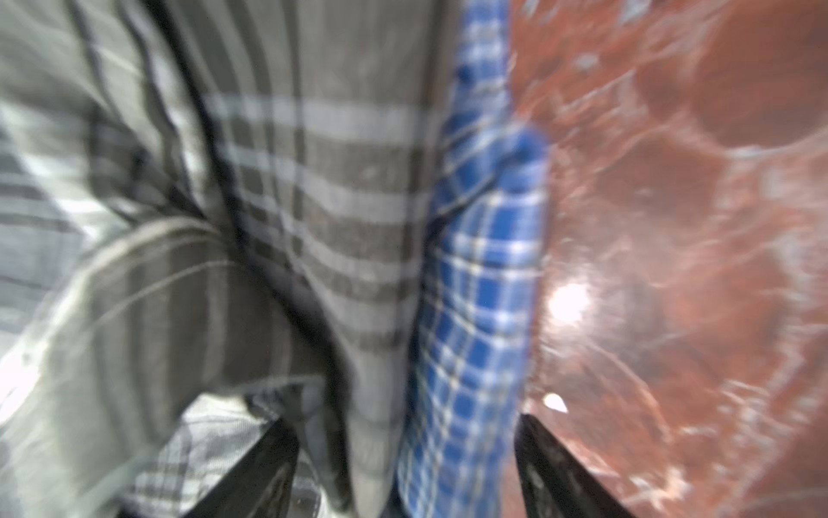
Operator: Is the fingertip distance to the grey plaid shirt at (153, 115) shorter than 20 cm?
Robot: Yes.
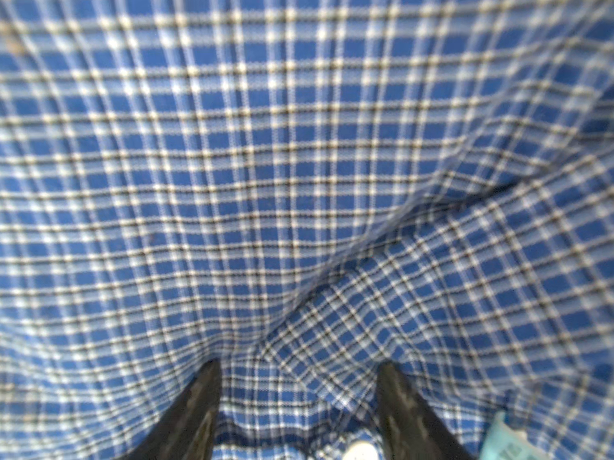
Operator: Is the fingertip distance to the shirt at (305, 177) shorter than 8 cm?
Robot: Yes.
